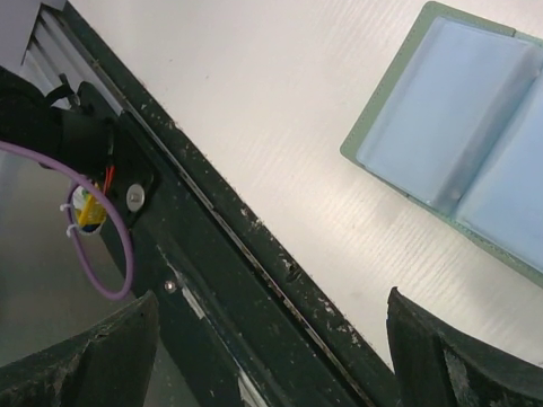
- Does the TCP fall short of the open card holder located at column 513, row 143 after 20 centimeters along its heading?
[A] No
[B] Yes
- [A] No
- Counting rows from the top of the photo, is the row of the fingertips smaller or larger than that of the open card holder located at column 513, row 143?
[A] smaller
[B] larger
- [B] larger
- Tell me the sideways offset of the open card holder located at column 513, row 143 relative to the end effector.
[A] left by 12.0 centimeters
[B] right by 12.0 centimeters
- [B] right by 12.0 centimeters
